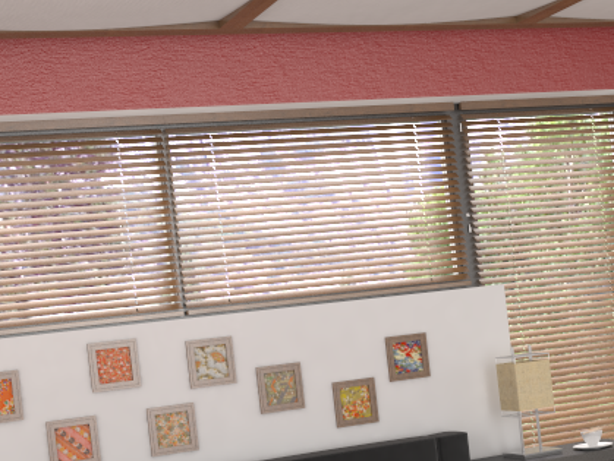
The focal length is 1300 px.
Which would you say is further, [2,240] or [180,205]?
[180,205]

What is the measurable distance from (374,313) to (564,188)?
4.50ft

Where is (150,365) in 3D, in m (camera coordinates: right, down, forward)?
(-0.65, 0.56, 5.37)

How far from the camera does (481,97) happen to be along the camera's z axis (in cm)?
624

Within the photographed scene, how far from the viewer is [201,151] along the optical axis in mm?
5854

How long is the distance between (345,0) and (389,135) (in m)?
1.20

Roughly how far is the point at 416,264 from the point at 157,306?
1.28m

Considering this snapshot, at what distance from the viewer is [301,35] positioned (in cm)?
588

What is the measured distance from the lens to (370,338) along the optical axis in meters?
5.73

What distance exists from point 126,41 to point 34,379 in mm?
1476

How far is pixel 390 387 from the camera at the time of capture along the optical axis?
18.8ft

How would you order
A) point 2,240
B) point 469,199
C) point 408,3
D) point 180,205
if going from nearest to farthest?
point 408,3, point 2,240, point 180,205, point 469,199

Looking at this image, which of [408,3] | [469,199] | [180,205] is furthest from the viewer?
[469,199]

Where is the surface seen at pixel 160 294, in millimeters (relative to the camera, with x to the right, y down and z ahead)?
(-637, 283, 5695)

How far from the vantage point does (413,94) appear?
19.8ft

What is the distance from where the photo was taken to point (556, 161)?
6482 mm

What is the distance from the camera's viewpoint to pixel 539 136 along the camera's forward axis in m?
6.54

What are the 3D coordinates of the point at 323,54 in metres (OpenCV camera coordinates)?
(0.07, -0.78, 5.90)

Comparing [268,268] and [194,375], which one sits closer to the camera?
[194,375]

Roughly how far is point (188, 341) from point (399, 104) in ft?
5.25

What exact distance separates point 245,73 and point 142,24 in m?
0.67

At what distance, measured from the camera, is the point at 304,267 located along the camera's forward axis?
6021 mm
